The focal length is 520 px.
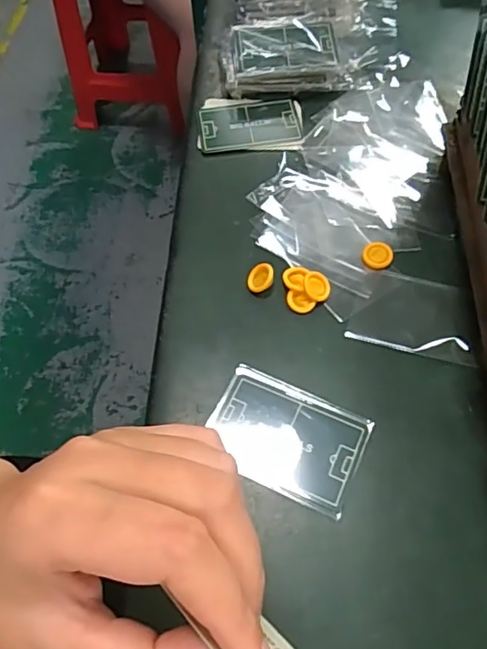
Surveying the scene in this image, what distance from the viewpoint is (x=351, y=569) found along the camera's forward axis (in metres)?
0.27

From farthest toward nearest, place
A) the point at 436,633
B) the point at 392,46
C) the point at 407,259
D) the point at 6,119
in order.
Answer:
the point at 6,119 > the point at 392,46 > the point at 407,259 > the point at 436,633

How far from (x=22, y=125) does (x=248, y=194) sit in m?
1.49

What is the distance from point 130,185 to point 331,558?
1.33m

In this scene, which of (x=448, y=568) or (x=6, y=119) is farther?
(x=6, y=119)

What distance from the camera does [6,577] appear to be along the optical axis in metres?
0.16

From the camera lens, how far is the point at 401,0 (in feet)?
1.74

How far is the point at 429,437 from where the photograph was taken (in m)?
0.30

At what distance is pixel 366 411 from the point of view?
30.7 cm

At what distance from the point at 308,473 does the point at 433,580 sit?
8.1 centimetres

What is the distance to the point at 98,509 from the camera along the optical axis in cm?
14.9

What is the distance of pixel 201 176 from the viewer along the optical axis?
0.41m

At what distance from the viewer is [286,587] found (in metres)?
0.27

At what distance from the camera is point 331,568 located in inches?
10.69

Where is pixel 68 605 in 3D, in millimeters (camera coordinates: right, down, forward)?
(-55, 89, 164)

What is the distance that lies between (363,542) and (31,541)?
0.19 m

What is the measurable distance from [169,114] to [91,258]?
0.51 metres

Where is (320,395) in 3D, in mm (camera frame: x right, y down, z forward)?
(47, 43, 315)

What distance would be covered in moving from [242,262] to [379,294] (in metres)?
0.10

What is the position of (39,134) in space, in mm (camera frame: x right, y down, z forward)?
(-613, -570, 1565)

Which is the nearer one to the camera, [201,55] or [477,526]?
[477,526]

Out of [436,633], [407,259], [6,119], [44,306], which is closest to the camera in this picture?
[436,633]
